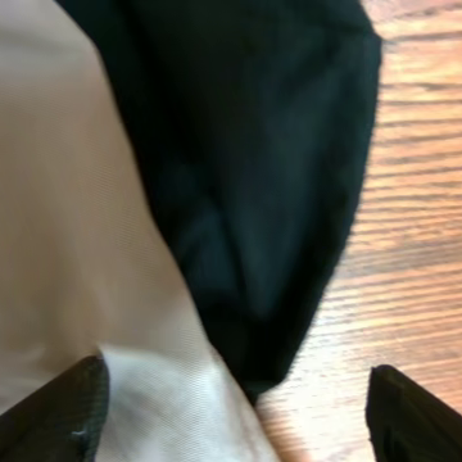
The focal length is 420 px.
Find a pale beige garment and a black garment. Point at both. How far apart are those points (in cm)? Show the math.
Pale beige garment: at (4, 275), depth: about 13.0 cm
Black garment: at (244, 75), depth: about 12.1 cm
Offset in the image plane: about 9.6 cm
Depth offset = 13.0 - 12.1 = 0.9 cm
Total distance = sqrt(offset in the image plane^2 + depth offset^2) = sqrt(9.6^2 + 0.9^2) = 9.6 cm
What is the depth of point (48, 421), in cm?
6.7
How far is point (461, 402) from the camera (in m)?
0.177
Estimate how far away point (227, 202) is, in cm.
13.4
